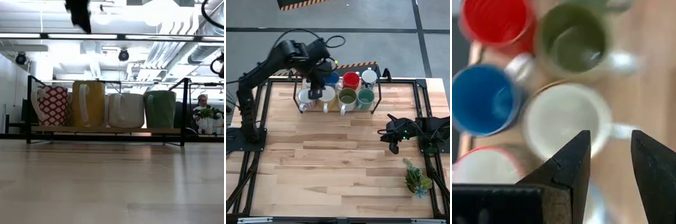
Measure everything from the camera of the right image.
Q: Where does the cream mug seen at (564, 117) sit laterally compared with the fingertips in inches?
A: left: 2.1
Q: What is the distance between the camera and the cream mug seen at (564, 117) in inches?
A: 13.0
